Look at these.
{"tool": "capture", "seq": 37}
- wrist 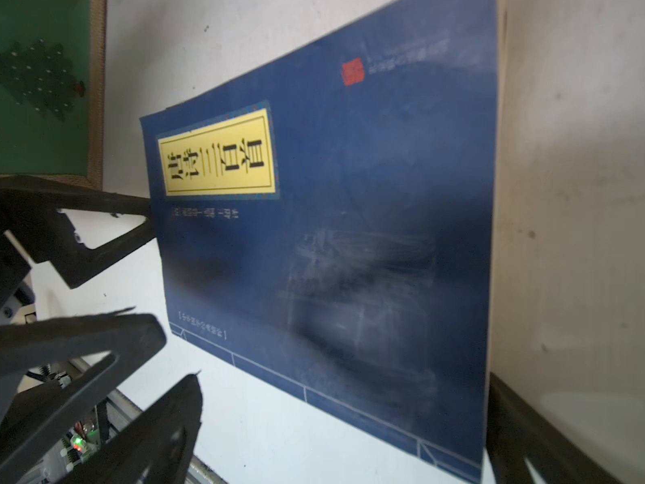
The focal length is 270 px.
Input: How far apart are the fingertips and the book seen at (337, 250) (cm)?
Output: 4.6 centimeters.
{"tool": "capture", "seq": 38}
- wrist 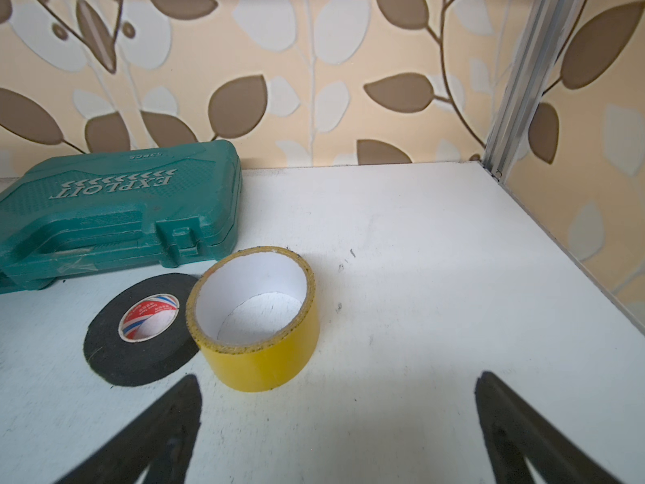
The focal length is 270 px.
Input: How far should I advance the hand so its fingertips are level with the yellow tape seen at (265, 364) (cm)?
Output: 6.1 centimeters.
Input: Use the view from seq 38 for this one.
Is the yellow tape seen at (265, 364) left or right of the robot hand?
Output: Left.
